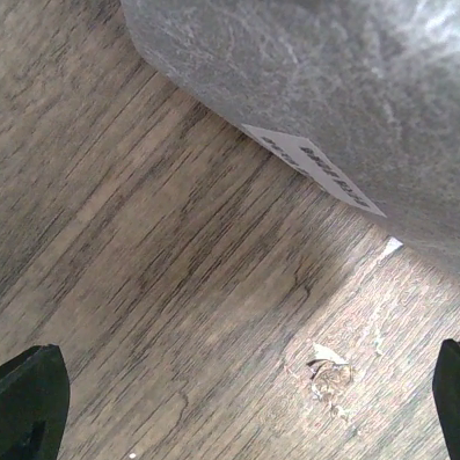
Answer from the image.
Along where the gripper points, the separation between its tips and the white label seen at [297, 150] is 0.007 metres.
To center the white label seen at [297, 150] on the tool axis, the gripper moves 0.008 metres right and 0.046 metres up.
